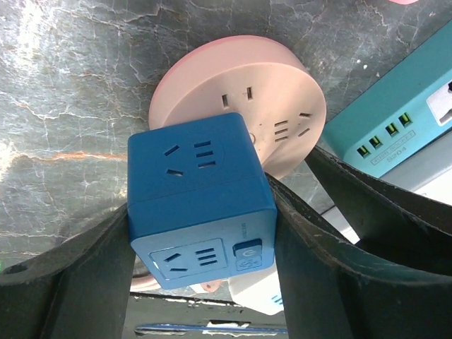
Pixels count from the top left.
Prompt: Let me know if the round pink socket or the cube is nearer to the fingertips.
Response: the cube

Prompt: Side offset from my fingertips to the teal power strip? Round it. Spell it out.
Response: right by fourteen centimetres

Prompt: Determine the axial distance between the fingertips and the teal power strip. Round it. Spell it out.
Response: seven centimetres

